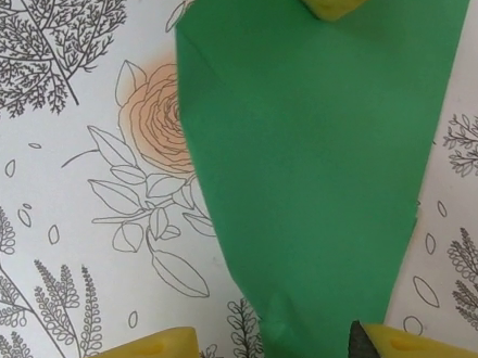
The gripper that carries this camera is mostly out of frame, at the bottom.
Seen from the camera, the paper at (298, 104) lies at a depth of 13.6 centimeters.
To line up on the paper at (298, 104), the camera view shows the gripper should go up.
